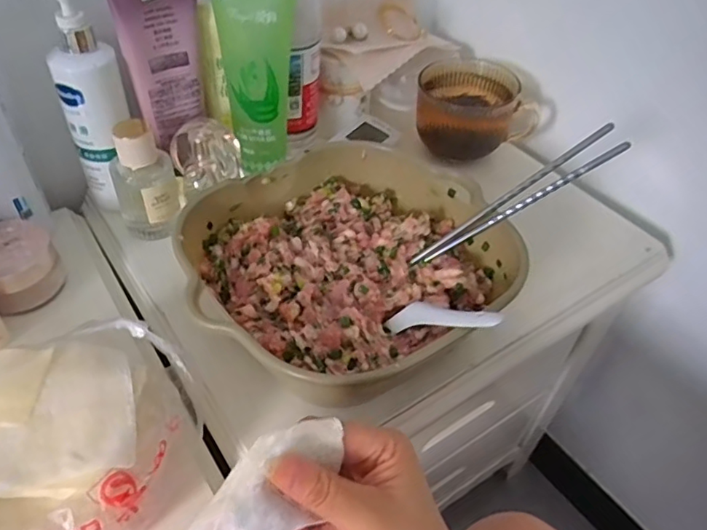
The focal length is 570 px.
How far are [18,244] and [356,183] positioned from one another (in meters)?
0.284

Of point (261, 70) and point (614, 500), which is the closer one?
point (261, 70)

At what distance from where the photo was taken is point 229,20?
477 mm

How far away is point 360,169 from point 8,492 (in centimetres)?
36.0

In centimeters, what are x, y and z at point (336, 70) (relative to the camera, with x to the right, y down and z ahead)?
(-1.8, -19.9, 59.8)

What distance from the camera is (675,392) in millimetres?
682

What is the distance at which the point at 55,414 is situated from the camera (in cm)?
32.2

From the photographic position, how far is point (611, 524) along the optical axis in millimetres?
815

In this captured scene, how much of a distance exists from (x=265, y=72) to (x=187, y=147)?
3.71 inches

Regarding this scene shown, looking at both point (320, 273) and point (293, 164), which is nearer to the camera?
point (320, 273)

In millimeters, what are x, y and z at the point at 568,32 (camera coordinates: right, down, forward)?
(216, -234, 596)

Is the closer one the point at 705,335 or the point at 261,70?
the point at 261,70

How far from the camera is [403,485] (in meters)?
0.276

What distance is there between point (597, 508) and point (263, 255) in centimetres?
69.2

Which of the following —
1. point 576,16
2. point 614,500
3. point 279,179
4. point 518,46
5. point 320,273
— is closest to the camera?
point 320,273

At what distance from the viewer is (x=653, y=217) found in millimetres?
590

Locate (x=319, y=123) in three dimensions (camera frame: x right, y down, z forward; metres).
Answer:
(-0.038, -0.152, 0.620)

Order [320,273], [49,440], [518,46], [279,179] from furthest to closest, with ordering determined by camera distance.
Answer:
[518,46], [279,179], [320,273], [49,440]

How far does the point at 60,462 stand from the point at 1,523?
0.131 feet

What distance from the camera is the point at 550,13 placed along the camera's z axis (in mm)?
605

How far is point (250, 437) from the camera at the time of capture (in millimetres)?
380

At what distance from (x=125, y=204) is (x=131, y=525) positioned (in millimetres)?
284

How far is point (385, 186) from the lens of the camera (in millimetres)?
517
